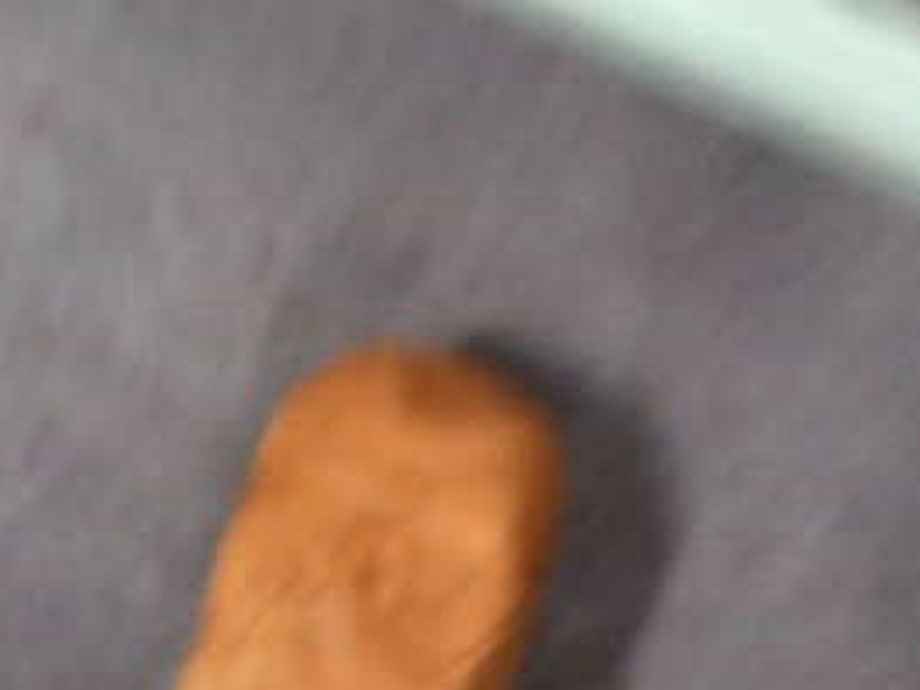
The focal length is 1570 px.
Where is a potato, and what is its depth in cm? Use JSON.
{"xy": [348, 677], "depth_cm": 24.1}
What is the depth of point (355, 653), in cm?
24.2
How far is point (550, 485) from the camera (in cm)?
25.5
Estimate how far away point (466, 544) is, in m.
0.244
